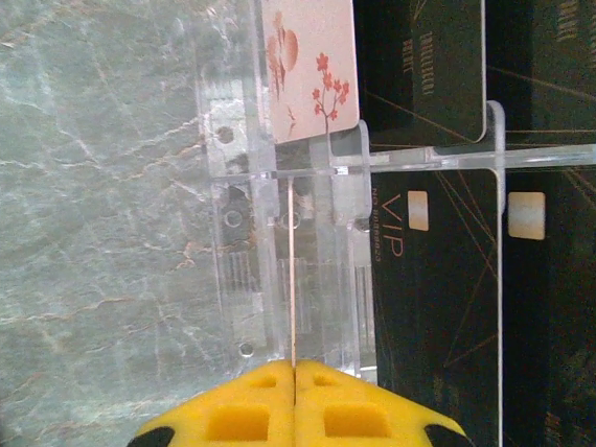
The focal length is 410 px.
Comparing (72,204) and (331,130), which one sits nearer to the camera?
(331,130)

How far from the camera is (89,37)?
170 mm

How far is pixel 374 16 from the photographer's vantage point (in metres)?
0.10

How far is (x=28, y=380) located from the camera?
188 millimetres

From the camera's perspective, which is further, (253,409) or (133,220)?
(133,220)

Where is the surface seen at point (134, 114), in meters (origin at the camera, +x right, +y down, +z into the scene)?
(-0.070, -0.047, 0.175)

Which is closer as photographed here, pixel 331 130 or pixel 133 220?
pixel 331 130

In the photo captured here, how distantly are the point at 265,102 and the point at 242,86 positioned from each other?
1.2cm

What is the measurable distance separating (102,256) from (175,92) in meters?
0.08

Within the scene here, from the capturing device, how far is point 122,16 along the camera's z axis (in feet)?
0.56

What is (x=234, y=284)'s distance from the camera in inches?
7.39

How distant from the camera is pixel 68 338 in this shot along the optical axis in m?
0.19

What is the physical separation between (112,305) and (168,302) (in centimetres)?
2.6

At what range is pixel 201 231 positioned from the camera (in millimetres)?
184

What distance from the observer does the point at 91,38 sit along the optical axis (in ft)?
0.56

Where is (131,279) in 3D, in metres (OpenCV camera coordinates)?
(-0.076, 0.025, 0.185)

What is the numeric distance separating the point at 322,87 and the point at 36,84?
0.426 feet
